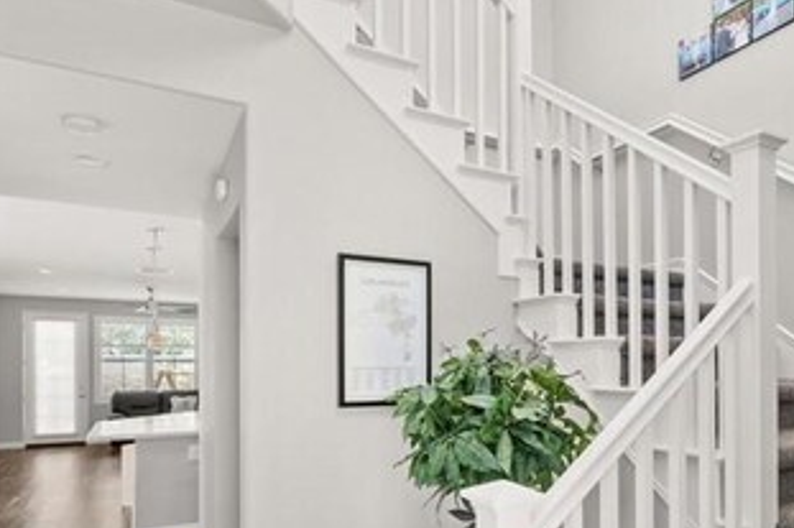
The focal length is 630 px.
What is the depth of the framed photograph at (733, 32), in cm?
295.1
